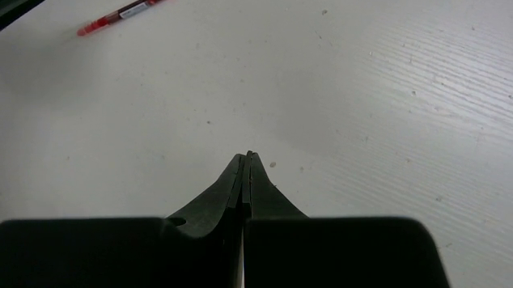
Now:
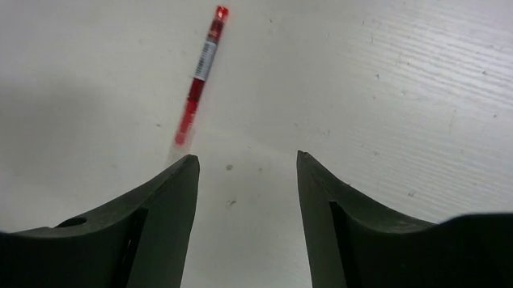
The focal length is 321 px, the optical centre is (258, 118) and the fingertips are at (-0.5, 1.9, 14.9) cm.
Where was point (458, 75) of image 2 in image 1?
[487, 97]
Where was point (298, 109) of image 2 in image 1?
[340, 117]
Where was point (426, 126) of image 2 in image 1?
[455, 140]
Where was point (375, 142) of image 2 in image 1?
[409, 151]
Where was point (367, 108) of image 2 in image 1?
[403, 120]
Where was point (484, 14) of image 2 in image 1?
[512, 46]
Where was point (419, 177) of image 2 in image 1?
[447, 185]
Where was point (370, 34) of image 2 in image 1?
[410, 55]
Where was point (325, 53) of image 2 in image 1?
[368, 69]
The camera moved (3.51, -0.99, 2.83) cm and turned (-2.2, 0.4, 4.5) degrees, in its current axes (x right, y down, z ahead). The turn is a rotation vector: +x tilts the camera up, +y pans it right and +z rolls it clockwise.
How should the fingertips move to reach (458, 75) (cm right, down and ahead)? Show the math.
Same point in image 1: (487, 97)
Lens distortion: small
With the camera's turn undone = (487, 97) rotated by (2.2, -0.4, -4.5) degrees = (482, 67)
Disparity in x = 482 - 458 = 24 px
Pixels from centre = 482 - 258 = 224 px
Depth = (focal length * move right - pixels from centre * move ahead) / disparity = (321 * 3.51 - 224 * 2.83) / 24 = (1126.71 - 633.92) / 24 = 492.79 / 24 = 20.5 cm
Right of the camera = (x - centre x) * depth / focal length = (458 - 258) * 20.5 / 321 = 12.8 cm
Down from the camera = (y - centre y) * depth / focal length = (75 - 118) * 20.5 / 321 = -2.7 cm
Offset = (right, down, depth) - fingertips = (12.8, -2.7, 20.5) - (-0.5, 1.9, 14.9) = (13.3, -4.6, 5.6) cm
Would closing now pinch that exact spot? no
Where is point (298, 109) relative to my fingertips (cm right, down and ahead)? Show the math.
Same point in image 1: (340, 117)
Lens distortion: small
With the camera's turn undone = (340, 117) rotated by (2.2, -0.4, -4.5) degrees = (337, 98)
Disparity in x = 337 - 298 = 39 px
Pixels from centre = 337 - 258 = 79 px
Depth = (focal length * move right - pixels from centre * move ahead) / disparity = (321 * 3.51 - 79 * 2.83) / 39 = (1126.71 - 223.57) / 39 = 903.14 / 39 = 23.2 cm
Right of the camera = (x - centre x) * depth / focal length = (298 - 258) * 23.2 / 321 = 2.9 cm
Down from the camera = (y - centre y) * depth / focal length = (109 - 118) * 23.2 / 321 = -0.7 cm
Offset = (right, down, depth) - fingertips = (2.9, -0.7, 23.2) - (-0.5, 1.9, 14.9) = (3.4, -2.6, 8.3) cm
Would closing now pinch that exact spot? no
